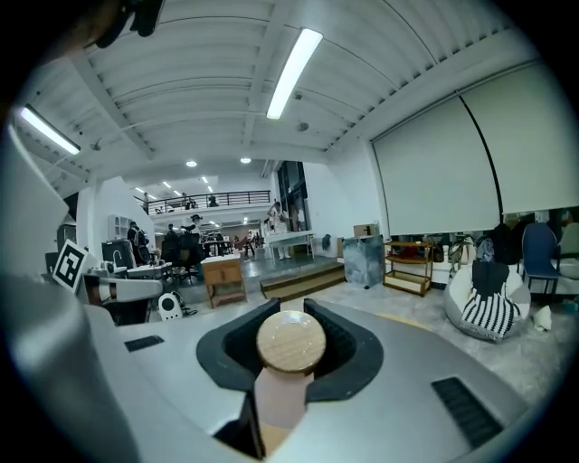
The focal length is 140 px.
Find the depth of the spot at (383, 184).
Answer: 7.1 feet
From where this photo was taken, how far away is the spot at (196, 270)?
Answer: 8.5 feet
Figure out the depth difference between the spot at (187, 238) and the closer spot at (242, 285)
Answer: 1.6 feet
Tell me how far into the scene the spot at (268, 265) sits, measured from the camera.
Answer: 11.2 feet
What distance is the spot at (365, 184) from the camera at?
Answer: 7.7 feet
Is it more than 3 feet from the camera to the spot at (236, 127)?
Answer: yes
